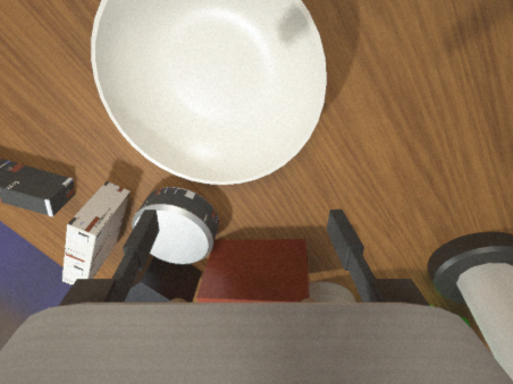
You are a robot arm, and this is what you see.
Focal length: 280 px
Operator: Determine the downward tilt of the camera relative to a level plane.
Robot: 51 degrees
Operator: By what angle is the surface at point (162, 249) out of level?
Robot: 0 degrees
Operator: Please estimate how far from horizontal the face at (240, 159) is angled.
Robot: 45 degrees
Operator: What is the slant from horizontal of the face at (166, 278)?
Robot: 90 degrees
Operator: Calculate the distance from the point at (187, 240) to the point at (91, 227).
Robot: 9 cm
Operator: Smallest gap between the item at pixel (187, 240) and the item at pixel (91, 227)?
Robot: 2 cm
